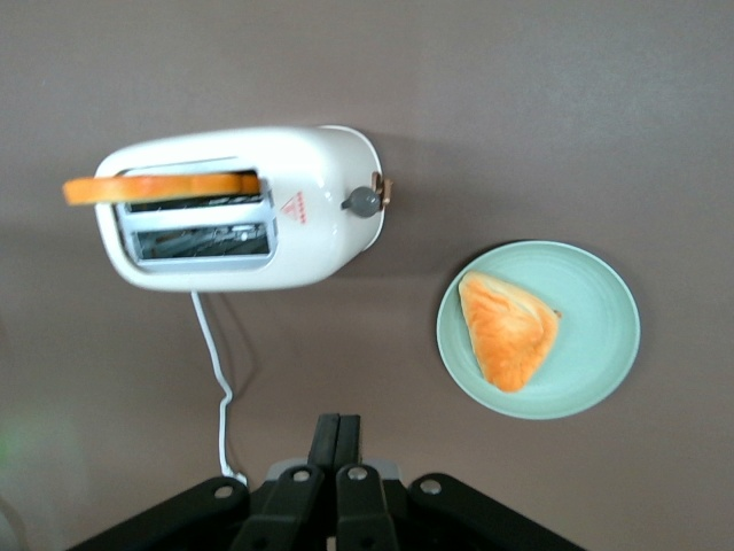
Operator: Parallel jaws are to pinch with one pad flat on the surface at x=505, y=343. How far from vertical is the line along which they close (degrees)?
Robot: 10
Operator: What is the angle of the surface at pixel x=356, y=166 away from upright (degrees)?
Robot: 1
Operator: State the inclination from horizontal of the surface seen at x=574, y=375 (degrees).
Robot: 7
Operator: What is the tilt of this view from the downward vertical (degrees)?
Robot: 21
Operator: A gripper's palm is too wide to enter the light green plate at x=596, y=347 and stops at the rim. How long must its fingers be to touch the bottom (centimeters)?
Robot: 1.2
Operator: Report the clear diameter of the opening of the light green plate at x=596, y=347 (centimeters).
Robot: 19.1
